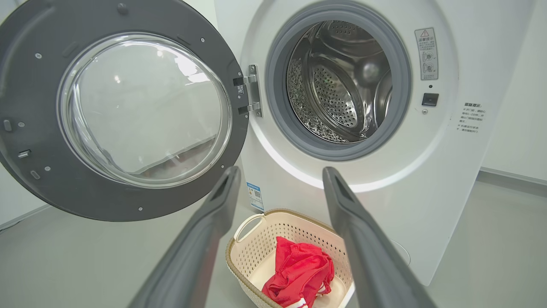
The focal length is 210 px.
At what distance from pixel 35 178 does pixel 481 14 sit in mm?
703

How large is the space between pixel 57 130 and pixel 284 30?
0.457 metres

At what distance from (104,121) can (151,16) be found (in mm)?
203

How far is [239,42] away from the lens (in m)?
0.516

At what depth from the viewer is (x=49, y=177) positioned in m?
0.329

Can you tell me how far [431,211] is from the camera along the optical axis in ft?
1.362

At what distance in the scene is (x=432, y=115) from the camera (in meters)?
0.359

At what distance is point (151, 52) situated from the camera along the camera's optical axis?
0.375 meters

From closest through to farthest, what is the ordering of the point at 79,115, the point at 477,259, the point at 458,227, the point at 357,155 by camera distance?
the point at 79,115
the point at 357,155
the point at 477,259
the point at 458,227

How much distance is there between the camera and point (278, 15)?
1.450 ft

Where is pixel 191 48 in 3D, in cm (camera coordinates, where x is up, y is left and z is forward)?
(24.5, 15.9, 41.5)

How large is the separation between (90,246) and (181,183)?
2.015 feet

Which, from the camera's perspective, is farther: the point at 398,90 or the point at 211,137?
the point at 211,137

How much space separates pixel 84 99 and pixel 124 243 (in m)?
0.614

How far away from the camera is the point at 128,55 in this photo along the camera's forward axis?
14.08 inches

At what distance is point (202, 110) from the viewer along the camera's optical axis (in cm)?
45.7

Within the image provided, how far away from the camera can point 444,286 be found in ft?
1.730

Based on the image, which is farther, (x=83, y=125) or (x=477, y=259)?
(x=477, y=259)

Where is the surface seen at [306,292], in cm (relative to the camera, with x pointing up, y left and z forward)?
(-24.9, -7.1, 42.1)

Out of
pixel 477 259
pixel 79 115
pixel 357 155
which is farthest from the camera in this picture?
pixel 477 259

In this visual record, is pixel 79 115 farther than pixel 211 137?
No

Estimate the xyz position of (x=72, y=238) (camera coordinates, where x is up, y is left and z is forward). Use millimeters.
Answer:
(-270, 780, 798)

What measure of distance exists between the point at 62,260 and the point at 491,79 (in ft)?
3.983
